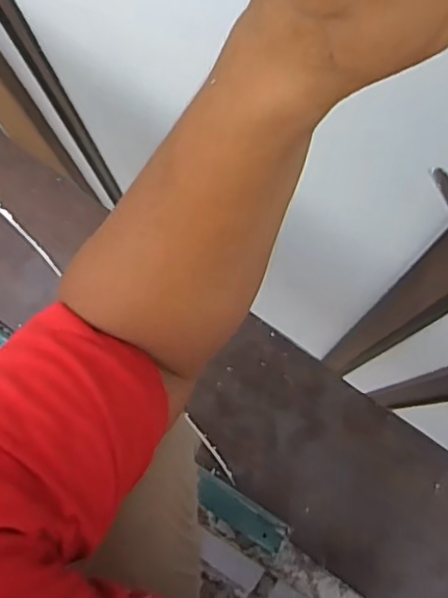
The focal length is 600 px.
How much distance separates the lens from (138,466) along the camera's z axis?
32.3 cm

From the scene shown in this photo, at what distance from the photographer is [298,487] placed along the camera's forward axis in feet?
2.42

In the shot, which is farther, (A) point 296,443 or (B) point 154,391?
(A) point 296,443

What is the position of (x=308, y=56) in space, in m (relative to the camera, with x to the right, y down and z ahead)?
(0.026, -0.074, 0.180)

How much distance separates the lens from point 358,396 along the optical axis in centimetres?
74.6

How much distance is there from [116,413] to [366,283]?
2.666ft

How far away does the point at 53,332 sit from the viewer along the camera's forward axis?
0.32 m

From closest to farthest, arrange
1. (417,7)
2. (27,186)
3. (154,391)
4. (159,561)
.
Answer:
1. (417,7)
2. (154,391)
3. (159,561)
4. (27,186)

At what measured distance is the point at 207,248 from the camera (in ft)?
0.90

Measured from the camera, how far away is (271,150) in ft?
0.72

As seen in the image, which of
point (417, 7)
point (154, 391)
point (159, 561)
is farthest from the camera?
point (159, 561)

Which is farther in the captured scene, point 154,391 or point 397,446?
point 397,446

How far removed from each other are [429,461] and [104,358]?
0.55 metres

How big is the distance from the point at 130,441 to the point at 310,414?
472 mm

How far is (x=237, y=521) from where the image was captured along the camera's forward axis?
723 mm

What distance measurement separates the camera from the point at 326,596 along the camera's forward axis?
0.72 meters

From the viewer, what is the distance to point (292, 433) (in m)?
0.75

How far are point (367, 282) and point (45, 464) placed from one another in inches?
33.51

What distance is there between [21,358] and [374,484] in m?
0.55

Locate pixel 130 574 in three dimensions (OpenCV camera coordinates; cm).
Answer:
(-6.8, 20.4, 44.6)

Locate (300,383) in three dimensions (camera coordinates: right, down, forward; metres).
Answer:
(0.100, 0.108, 0.758)

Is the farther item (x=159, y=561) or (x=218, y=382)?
(x=218, y=382)

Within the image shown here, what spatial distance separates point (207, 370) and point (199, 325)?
43.6 centimetres
